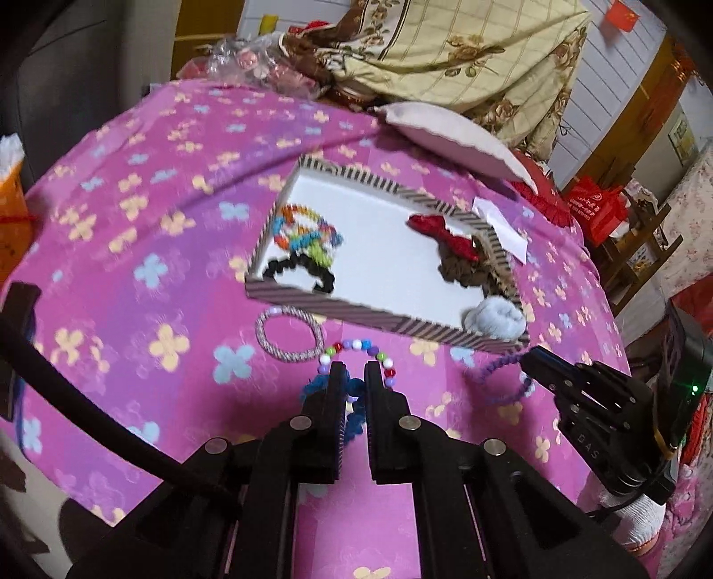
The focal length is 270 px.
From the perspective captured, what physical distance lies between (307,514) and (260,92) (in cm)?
86.6

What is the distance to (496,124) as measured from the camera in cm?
81.3

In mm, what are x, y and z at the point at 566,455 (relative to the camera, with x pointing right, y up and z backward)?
(304, -229, -261)

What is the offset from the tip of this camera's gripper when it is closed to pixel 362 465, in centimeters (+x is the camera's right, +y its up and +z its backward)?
(0.5, -10.5, -6.9)

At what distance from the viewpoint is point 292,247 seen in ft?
0.935

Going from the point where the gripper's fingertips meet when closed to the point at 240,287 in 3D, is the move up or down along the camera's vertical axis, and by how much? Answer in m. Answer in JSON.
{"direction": "up", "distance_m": 0.046}

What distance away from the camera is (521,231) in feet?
1.828

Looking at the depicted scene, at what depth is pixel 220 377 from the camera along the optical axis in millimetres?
202

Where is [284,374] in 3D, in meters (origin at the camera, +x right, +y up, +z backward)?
(-0.062, -0.065, -0.223)

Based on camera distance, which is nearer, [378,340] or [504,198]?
[378,340]

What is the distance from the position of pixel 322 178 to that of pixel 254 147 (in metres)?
0.147

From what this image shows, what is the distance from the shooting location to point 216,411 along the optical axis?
0.186 meters

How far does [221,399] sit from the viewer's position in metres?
0.192

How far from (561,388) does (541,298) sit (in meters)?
0.346

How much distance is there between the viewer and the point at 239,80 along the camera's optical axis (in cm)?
55.5

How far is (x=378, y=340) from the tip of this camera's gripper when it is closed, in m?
0.142

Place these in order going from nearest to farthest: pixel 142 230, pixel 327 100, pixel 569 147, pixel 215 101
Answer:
1. pixel 142 230
2. pixel 215 101
3. pixel 327 100
4. pixel 569 147

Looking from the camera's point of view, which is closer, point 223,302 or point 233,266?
point 223,302

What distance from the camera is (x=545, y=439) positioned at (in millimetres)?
266

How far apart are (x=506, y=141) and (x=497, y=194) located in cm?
53.3

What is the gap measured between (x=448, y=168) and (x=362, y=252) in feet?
1.407

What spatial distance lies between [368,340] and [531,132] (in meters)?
1.174

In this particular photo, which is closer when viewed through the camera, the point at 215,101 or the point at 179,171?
the point at 179,171

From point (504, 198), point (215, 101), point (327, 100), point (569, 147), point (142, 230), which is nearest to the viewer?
point (142, 230)

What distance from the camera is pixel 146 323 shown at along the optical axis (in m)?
0.198

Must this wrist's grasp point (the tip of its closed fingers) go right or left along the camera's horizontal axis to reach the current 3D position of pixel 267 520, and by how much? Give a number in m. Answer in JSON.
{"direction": "left", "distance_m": 0.019}

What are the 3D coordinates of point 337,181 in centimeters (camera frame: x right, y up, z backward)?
(-2.9, 17.4, -38.1)
